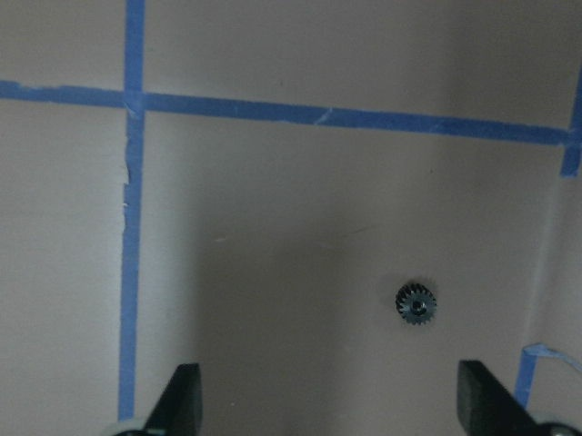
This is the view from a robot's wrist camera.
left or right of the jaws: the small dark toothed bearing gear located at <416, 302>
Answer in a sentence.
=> Horizontally, the small dark toothed bearing gear located at <416, 302> is offset from the gripper to the right.
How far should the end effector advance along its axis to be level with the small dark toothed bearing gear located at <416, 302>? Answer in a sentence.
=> The approach-axis offset between the TCP and the small dark toothed bearing gear located at <416, 302> is 8.5 cm.
